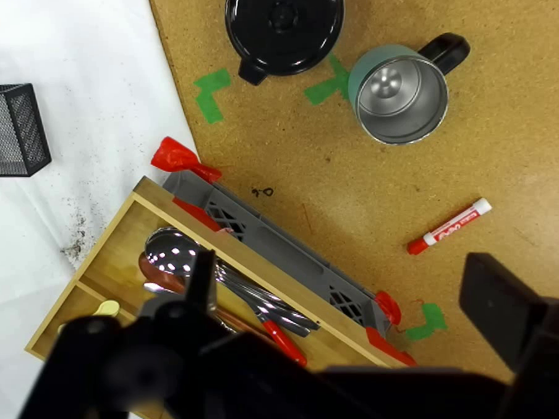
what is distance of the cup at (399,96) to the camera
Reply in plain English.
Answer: I'd estimate 55.3 centimeters.
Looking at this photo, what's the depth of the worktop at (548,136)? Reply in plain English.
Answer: Around 57.6 centimeters.
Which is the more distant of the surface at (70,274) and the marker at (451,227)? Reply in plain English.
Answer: It's the surface at (70,274).
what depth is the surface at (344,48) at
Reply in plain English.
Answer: Maybe 54.7 centimeters.
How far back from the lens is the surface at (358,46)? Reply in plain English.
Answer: Roughly 54.5 centimeters.
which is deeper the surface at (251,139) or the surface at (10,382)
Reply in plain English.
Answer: The surface at (10,382) is further away.
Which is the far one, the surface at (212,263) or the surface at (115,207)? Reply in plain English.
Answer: It would be the surface at (115,207).
